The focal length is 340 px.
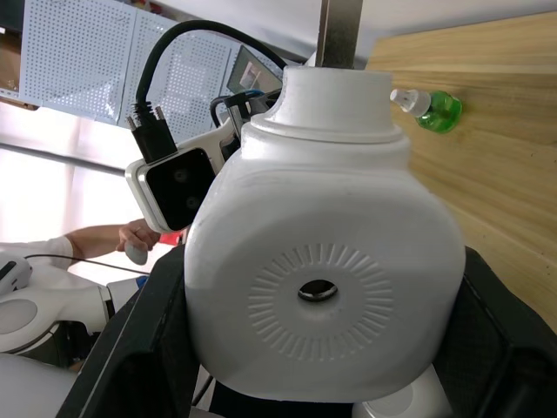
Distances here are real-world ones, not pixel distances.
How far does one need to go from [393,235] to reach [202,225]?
3.6 centimetres

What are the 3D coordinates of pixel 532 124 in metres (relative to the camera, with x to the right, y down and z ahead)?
(0.229, -0.078, 0.306)

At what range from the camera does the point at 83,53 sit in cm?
112.7

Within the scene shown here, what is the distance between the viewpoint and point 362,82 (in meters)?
0.063

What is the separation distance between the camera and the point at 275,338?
0.239ft

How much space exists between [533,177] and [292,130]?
316 millimetres

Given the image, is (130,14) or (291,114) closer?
(291,114)

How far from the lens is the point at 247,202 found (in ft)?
0.203

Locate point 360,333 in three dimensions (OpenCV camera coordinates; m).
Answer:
(0.017, 0.026, 0.073)

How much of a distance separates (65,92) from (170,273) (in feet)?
4.559

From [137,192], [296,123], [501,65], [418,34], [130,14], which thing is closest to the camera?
[296,123]

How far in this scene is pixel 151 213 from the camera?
0.199 metres

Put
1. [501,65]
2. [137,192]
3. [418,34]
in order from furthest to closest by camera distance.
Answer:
1. [418,34]
2. [501,65]
3. [137,192]

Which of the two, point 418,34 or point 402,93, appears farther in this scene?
point 418,34

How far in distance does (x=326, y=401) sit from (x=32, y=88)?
57.47 inches

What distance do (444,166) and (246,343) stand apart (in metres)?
0.388

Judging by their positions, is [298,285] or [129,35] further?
[129,35]

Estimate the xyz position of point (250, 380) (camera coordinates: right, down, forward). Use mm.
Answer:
(-7, 39, 77)

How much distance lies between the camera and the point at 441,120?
0.392m

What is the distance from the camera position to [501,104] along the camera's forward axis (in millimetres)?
342

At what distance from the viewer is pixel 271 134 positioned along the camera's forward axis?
68 millimetres

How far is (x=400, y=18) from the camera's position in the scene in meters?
0.503

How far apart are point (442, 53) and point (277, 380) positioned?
492 mm
